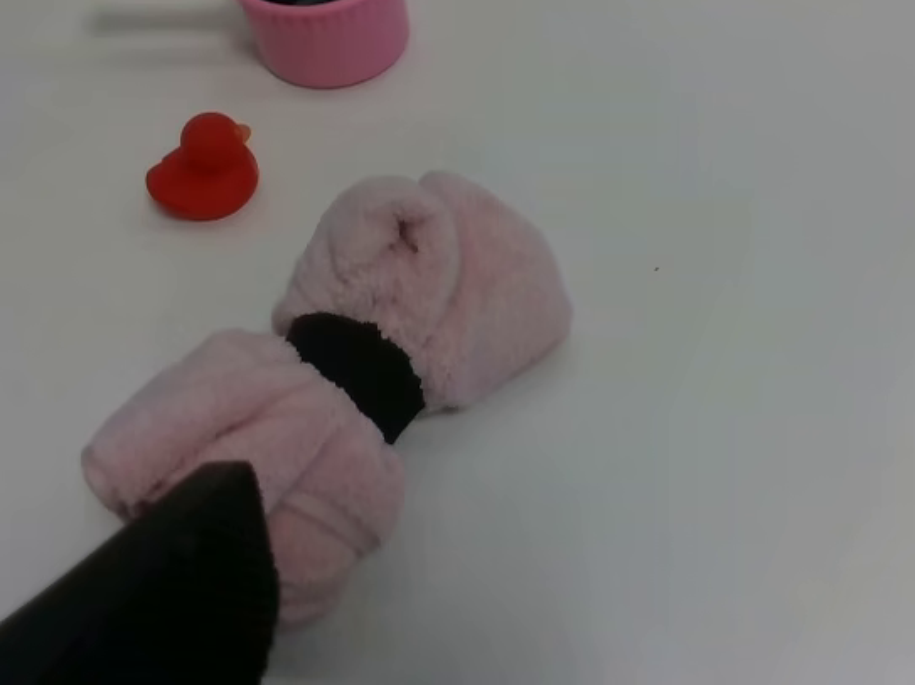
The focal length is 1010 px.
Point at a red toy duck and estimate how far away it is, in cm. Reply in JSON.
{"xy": [203, 167], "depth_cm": 46.7}
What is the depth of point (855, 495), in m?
0.386
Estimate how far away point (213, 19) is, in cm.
58.1
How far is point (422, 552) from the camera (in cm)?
37.6
